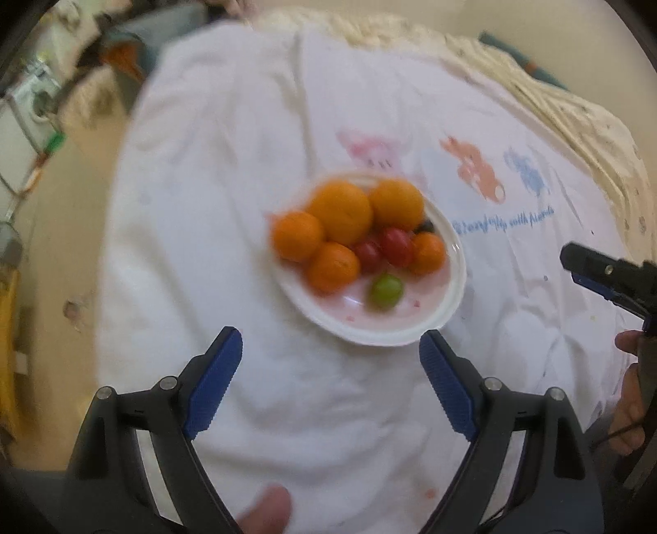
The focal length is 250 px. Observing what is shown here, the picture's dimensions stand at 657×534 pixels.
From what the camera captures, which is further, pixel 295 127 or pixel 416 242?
pixel 295 127

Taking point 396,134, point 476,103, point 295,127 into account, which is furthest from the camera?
point 476,103

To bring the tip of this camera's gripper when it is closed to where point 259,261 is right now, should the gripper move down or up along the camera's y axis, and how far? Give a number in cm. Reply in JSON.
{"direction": "up", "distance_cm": 3.7}

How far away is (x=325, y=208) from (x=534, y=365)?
0.964ft

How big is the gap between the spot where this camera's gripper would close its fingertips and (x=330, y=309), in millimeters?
88

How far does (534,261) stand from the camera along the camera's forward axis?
0.910 ft

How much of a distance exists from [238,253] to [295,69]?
36.7cm

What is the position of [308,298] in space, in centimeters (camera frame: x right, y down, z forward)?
(-1.8, 2.9, 21.1)

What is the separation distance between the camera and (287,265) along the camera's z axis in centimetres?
21.4

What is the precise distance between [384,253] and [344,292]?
0.052 metres

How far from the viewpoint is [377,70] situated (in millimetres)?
446

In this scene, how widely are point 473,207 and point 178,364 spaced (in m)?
0.371

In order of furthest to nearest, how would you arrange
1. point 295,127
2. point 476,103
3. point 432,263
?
point 476,103
point 295,127
point 432,263

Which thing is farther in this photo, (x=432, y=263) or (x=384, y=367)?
(x=432, y=263)

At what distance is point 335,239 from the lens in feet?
0.742

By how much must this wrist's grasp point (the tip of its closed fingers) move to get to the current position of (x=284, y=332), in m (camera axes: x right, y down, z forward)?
(-0.038, 0.022, 0.072)

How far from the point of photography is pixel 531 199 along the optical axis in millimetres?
329

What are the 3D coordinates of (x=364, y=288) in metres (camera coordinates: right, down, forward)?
(0.033, 0.023, 0.241)

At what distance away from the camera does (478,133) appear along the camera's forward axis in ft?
1.283

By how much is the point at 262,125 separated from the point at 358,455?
15.51 inches

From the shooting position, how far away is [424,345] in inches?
4.04

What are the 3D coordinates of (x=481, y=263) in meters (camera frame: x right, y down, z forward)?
(0.178, 0.000, 0.261)

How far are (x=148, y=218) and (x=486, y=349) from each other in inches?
14.26

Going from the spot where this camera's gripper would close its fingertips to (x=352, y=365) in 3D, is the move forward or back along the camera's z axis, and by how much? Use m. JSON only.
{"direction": "forward", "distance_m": 0.071}

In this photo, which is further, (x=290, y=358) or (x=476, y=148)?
(x=476, y=148)

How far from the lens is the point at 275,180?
0.269 m

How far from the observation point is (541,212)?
316mm
